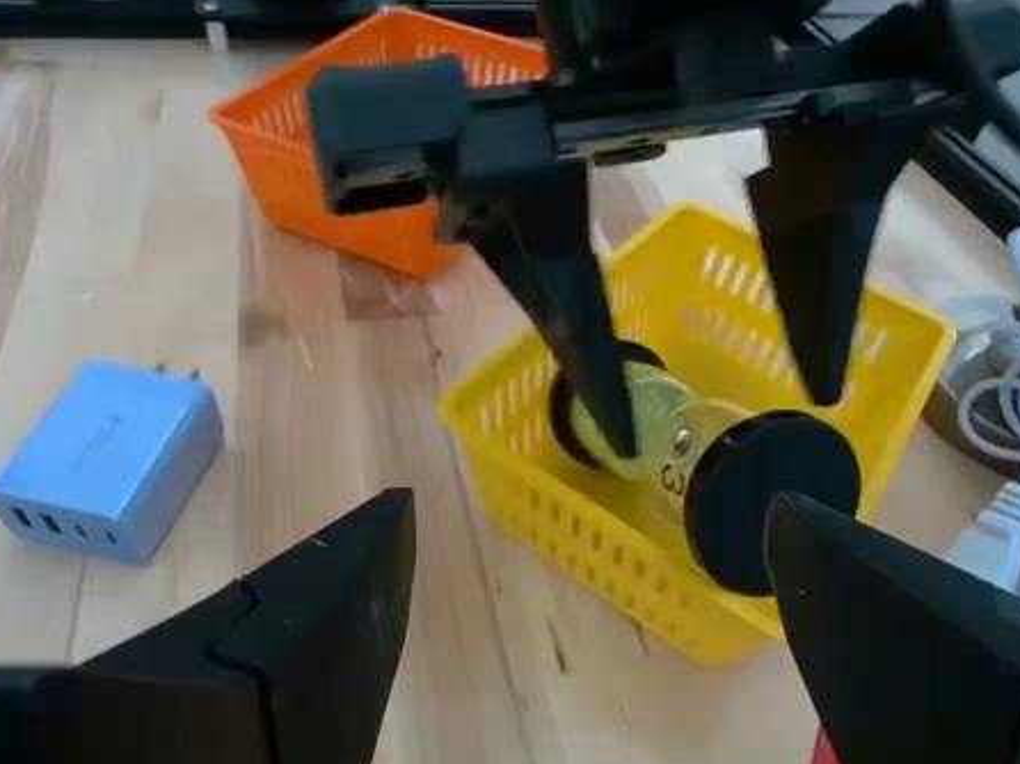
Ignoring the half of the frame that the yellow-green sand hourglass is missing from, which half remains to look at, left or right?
right
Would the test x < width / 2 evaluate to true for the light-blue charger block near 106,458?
yes
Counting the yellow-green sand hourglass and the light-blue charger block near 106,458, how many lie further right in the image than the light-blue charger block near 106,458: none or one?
one
